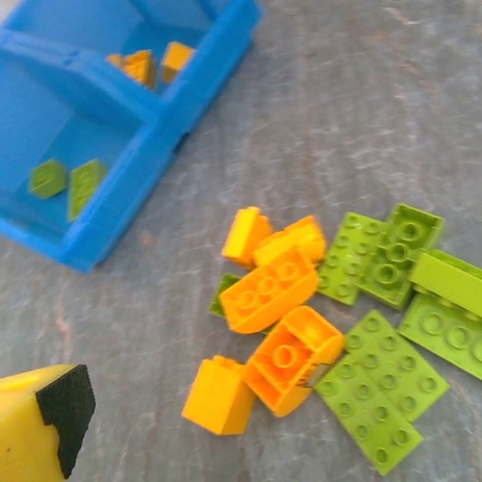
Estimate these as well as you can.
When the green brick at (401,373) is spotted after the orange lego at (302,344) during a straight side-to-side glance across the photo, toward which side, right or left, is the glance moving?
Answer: right
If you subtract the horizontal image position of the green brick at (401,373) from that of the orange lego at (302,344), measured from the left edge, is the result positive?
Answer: no
